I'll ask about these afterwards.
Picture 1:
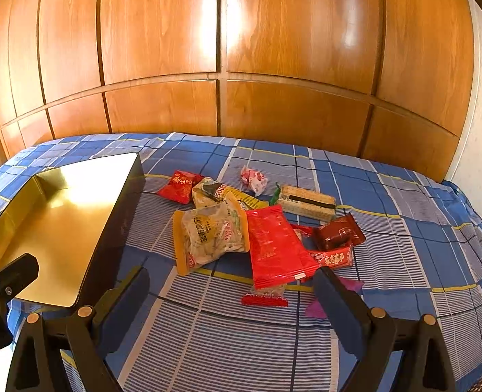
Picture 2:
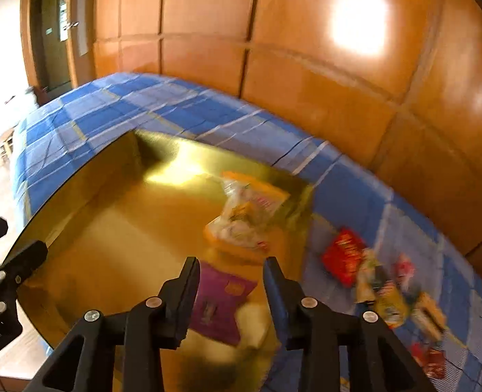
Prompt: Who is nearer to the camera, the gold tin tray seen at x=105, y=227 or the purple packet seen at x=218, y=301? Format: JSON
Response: {"answer": "purple packet"}

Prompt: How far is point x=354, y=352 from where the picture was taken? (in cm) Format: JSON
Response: {"answer_cm": 4.9}

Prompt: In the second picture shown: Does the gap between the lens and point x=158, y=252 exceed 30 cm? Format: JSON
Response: {"answer": false}

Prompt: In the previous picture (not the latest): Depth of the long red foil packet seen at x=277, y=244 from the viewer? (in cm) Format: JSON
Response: {"answer_cm": 20.6}

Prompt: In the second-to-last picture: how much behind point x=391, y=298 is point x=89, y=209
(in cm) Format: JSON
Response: {"answer_cm": 9.5}

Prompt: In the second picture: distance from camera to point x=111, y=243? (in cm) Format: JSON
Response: {"answer_cm": 21.7}

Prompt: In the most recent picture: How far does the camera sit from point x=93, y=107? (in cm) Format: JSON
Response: {"answer_cm": 47.0}

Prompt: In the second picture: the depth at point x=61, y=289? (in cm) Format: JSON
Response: {"answer_cm": 16.1}

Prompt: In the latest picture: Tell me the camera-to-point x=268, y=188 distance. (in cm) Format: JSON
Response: {"answer_cm": 24.3}

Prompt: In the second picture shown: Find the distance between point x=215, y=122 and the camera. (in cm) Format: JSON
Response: {"answer_cm": 42.8}

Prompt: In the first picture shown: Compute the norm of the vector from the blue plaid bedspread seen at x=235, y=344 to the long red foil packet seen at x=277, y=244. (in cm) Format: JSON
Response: {"answer_cm": 10.5}

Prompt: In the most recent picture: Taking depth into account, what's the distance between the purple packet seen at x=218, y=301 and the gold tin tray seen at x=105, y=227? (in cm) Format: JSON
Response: {"answer_cm": 17.7}

